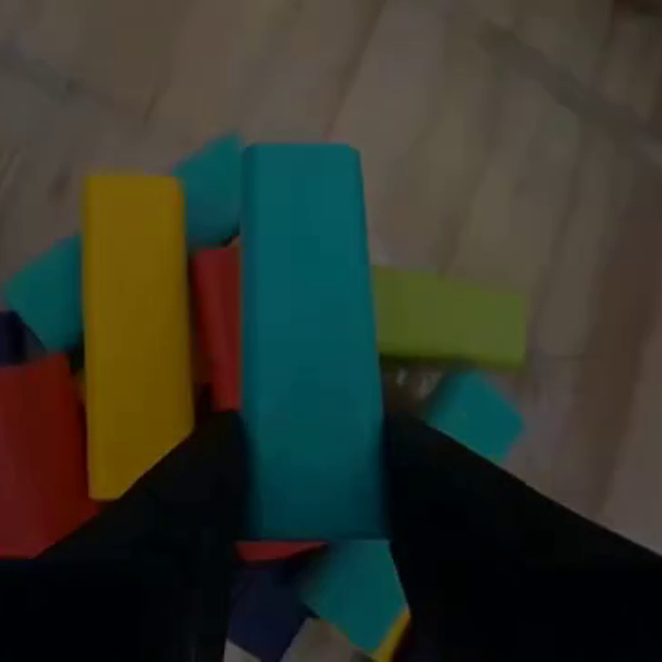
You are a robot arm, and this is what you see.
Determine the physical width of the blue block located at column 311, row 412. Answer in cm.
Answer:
2.2 cm
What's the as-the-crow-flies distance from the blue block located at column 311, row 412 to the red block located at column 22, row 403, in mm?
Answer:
71 mm
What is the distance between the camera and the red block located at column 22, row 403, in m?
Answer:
0.133 m
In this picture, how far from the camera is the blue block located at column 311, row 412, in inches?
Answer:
3.8 in
